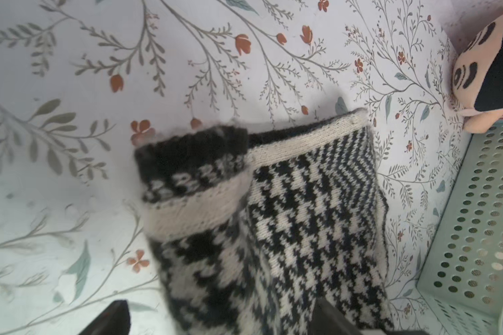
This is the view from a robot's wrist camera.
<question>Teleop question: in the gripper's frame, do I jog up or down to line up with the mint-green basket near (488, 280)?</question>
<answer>down</answer>
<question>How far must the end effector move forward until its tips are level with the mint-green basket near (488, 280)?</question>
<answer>about 13.5 cm</answer>
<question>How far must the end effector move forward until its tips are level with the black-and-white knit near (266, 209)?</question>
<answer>about 9.0 cm</answer>
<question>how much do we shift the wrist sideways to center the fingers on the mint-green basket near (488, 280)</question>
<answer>right by 32.3 cm</answer>
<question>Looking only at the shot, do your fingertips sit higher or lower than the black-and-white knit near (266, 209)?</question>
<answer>lower</answer>
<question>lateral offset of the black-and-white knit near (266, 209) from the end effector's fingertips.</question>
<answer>right by 3.3 cm</answer>
